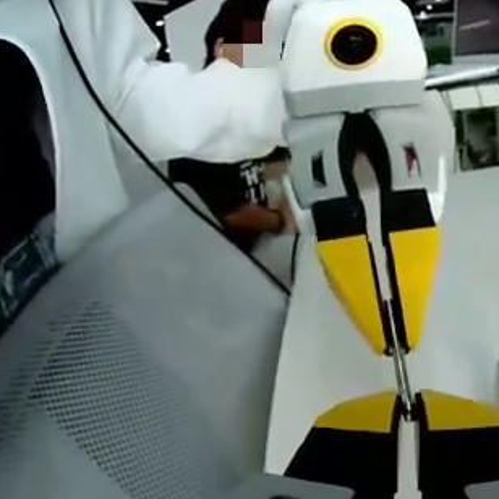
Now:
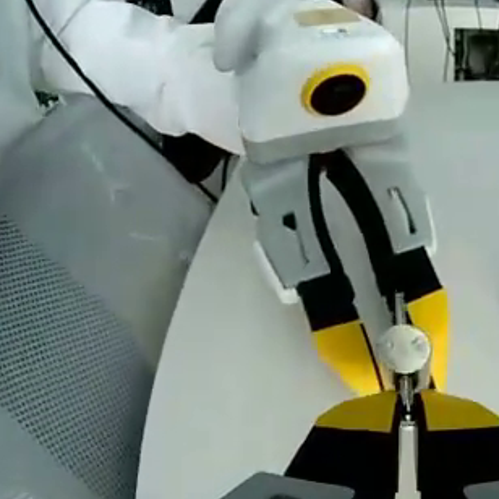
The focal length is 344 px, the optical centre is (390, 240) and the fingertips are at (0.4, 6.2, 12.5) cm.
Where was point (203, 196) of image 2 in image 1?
[280, 293]
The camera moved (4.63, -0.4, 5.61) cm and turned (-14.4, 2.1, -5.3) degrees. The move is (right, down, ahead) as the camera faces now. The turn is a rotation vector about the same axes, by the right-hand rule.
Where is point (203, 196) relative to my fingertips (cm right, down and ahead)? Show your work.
Same point in image 1: (280, 293)
Lens distortion: too large to triangulate
Depth ≈ 29.1 cm
Right of the camera ≈ -17.9 cm
Down from the camera ≈ -4.1 cm
Offset = (right, down, depth) − fingertips = (-17.9, -4.1, 29.1) − (0.4, 6.2, 12.5) = (-18.3, -10.3, 16.6) cm
Is that point where the fingertips would close? no
